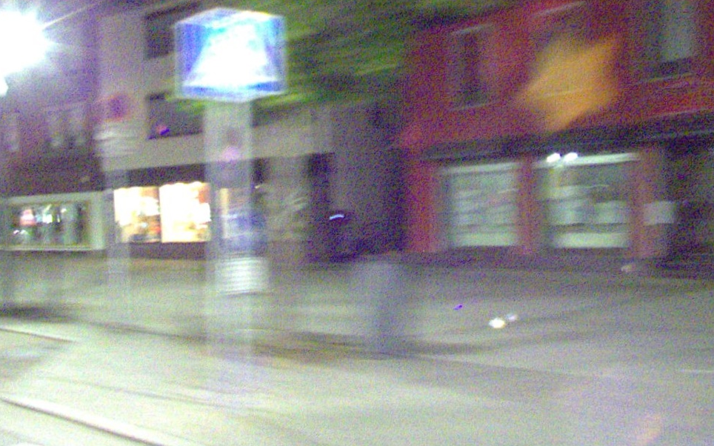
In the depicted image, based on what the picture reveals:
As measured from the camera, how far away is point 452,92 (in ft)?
62.2

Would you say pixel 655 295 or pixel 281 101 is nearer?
pixel 281 101

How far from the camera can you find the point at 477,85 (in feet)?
73.7

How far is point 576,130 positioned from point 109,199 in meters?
17.0

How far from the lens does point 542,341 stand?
9.06m

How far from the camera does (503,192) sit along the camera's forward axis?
1842cm

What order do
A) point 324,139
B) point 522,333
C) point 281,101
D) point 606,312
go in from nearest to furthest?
point 281,101 → point 522,333 → point 606,312 → point 324,139

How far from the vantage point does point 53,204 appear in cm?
2780

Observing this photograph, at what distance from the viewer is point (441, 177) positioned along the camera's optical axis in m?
19.4

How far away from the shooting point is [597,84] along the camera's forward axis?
16.4m

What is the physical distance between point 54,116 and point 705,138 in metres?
22.6

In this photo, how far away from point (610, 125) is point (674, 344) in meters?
8.16

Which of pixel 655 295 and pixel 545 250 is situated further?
pixel 545 250

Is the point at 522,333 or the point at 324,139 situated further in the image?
the point at 324,139

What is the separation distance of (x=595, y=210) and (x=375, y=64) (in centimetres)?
1076

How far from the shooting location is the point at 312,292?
15201 millimetres

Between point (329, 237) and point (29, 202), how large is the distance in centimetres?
1418

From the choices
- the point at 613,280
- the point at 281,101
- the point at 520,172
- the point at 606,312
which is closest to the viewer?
the point at 281,101

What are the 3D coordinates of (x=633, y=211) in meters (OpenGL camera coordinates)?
(5.77, 0.23, -15.93)

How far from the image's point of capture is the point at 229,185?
23.7m

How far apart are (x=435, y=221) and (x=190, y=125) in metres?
9.55

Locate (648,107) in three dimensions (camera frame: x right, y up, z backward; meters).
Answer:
(5.99, 2.31, -15.69)

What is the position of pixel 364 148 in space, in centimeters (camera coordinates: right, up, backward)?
(22, 230, -2353)
